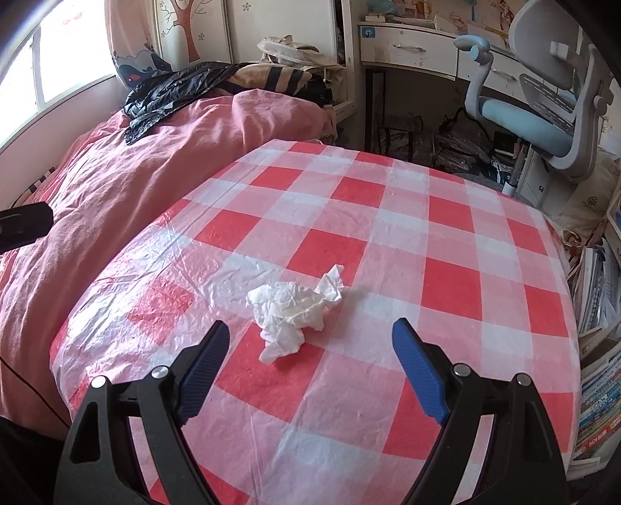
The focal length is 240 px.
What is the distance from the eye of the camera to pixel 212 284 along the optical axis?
0.627 feet

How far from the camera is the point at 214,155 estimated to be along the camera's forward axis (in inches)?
13.67

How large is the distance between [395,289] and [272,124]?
16.39 inches

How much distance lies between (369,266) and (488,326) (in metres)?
0.114

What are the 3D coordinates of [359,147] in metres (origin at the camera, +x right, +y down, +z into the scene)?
(0.247, -0.576, 1.096)

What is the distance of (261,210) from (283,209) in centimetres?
2.5

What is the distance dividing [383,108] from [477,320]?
5.035 feet

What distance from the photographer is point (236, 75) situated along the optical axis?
50.9 centimetres

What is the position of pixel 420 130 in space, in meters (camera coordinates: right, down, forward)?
(0.610, -0.722, 1.073)

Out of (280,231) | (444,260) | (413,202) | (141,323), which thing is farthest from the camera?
(413,202)

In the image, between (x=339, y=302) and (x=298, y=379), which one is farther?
(x=339, y=302)

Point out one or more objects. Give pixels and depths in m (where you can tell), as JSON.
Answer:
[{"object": "white desk", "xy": [408, 43]}, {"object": "crumpled white tissue", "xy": [293, 311], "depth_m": 0.151}, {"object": "checkered tablecloth", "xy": [446, 249], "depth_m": 0.203}, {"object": "black jacket", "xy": [179, 93], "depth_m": 0.523}]

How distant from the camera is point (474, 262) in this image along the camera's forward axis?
7.42 inches

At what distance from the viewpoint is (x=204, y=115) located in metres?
0.419

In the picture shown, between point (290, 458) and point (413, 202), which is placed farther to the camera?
point (413, 202)

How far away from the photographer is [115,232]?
232 mm

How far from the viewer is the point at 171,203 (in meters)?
0.287

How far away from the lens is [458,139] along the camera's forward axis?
1.011 metres
